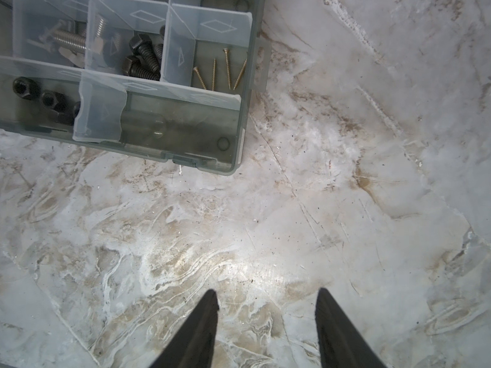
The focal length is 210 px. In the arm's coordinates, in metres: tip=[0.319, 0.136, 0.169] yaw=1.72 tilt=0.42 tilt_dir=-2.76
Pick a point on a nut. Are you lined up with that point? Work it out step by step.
Nut: pixel (25, 87)
Going straight down, the gripper lands at: (277, 220)
Gap right in the picture ≈ -0.299 m
Gap up in the picture ≈ 0.147 m
Picture right, in the arm's axes = (cos(yaw), sin(yaw)) = (cos(1.72), sin(1.72)) = (-0.149, 0.989)
Picture up, in the arm's axes = (-sin(yaw), cos(yaw)) = (-0.989, -0.149)
Move = gap right · picture right + gap up · picture up = -0.299 · (-0.149, 0.989) + 0.147 · (-0.989, -0.149) = (-0.101, -0.318) m
Goal = tip + move = (0.319, 0.136) + (-0.101, -0.318) = (0.218, -0.182) m
Distance to move = √((-0.101)² + (-0.318)²) = 0.334 m
Lined up (within 0.02 m)? 0.334 ≥ 0.02, so no
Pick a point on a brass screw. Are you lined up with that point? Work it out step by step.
Brass screw: pixel (225, 49)
Going straight down, the gripper lands at: (277, 220)
Gap right in the picture ≈ -0.058 m
Gap up in the picture ≈ 0.181 m
Picture right, in the arm's axes = (cos(yaw), sin(yaw)) = (cos(1.72), sin(1.72)) = (-0.149, 0.989)
Picture up, in the arm's axes = (-sin(yaw), cos(yaw)) = (-0.989, -0.149)
Move = gap right · picture right + gap up · picture up = -0.058 · (-0.149, 0.989) + 0.181 · (-0.989, -0.149) = (-0.170, -0.084) m
Goal = tip + move = (0.319, 0.136) + (-0.170, -0.084) = (0.149, 0.052) m
Distance to move = √((-0.170)² + (-0.084)²) = 0.190 m
Lined up (within 0.02 m)? 0.190 ≥ 0.02, so no
